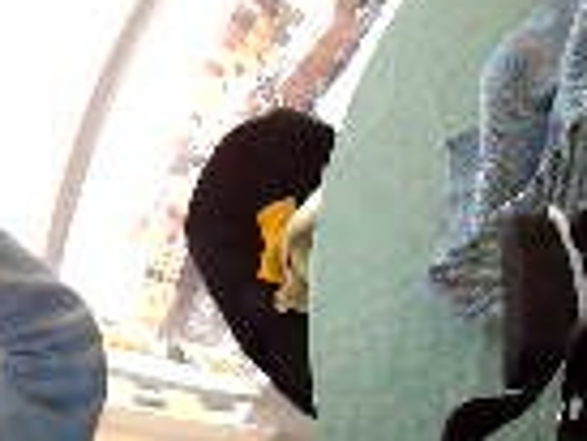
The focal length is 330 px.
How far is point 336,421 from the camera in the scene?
0.815 feet

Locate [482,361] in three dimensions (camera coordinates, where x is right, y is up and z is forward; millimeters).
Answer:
(110, -81, 165)

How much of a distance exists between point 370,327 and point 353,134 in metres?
0.24

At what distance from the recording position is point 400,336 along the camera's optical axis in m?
0.23

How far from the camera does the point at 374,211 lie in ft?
1.02

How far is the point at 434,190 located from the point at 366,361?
0.15 metres

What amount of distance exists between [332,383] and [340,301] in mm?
77

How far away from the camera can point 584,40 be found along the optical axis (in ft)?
0.41

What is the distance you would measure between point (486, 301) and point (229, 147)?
0.65 metres

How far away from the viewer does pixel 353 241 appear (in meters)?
0.33

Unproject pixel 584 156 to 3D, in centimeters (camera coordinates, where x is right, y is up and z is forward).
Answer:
(13.4, 3.4, 12.0)

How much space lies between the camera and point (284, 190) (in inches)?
29.42

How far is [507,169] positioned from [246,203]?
597mm

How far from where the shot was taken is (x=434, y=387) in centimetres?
18.5

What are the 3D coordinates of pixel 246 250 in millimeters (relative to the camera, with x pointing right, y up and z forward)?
(-98, -61, 688)

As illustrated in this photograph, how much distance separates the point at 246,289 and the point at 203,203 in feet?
0.68

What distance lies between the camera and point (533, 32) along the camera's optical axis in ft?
0.61

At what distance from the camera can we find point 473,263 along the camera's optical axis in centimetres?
15.9
